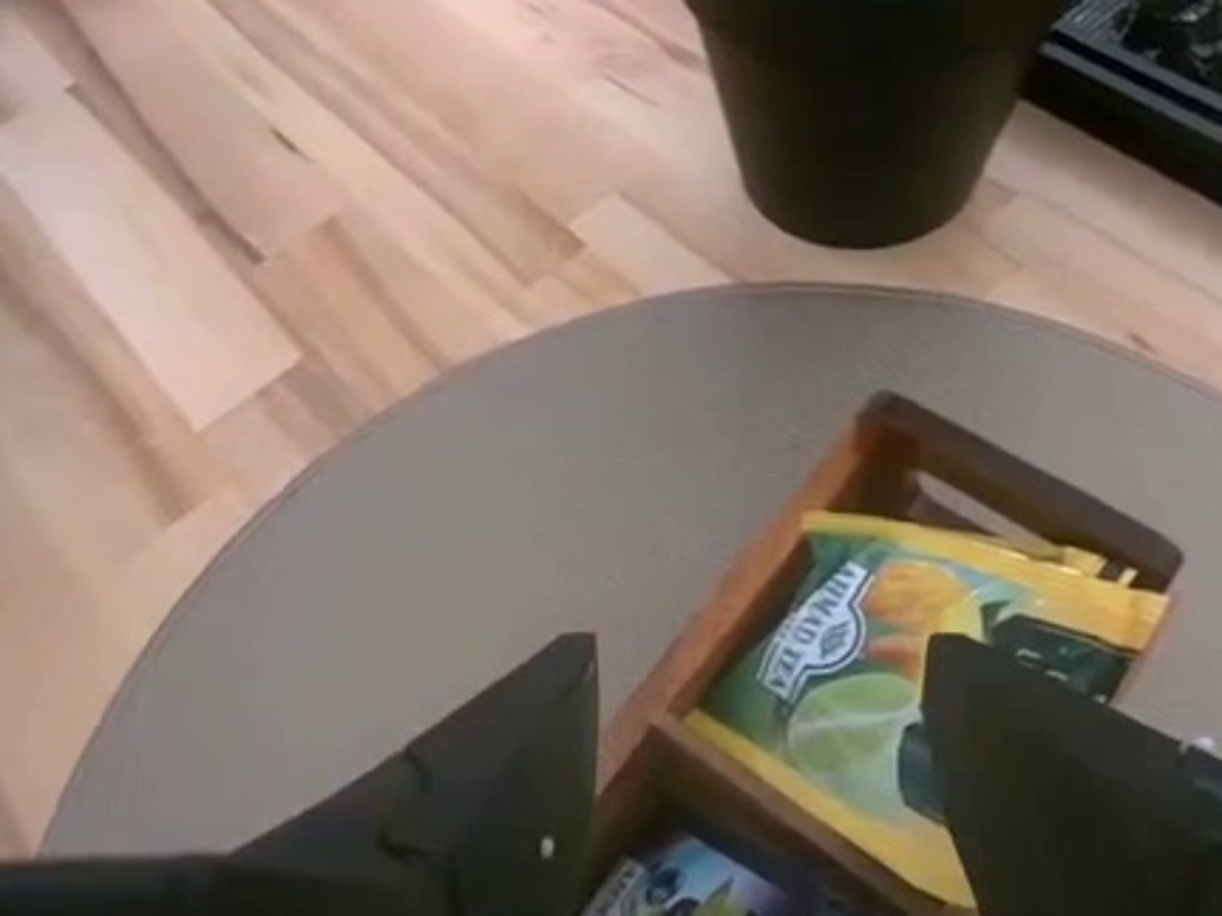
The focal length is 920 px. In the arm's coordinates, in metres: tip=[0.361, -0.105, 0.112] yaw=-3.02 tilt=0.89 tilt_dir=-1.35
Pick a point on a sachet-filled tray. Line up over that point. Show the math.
Sachet-filled tray: pixel (721, 639)
Spot straight below the gripper: (784, 810)
Error right in the picture ≈ -0.011 m
Error up in the picture ≈ 0.036 m
Picture right, in the arm's axes = (cos(yaw), sin(yaw)) = (cos(-3.02), sin(-3.02)) = (-0.993, -0.121)
Picture up, in the arm's axes = (-sin(yaw), cos(yaw)) = (0.121, -0.993)
Move = error right × picture right + error up × picture up = -0.011 × (-0.993, -0.121) + 0.036 × (0.121, -0.993) = (0.015, -0.034) m
New position = tip + move = (0.361, -0.105) + (0.015, -0.034) = (0.376, -0.139) m
Distance to move = √(0.015² + (-0.034)²) = 0.037 m
Lined up before the move (within 0.02 m)? 0.037 ≥ 0.02, so no
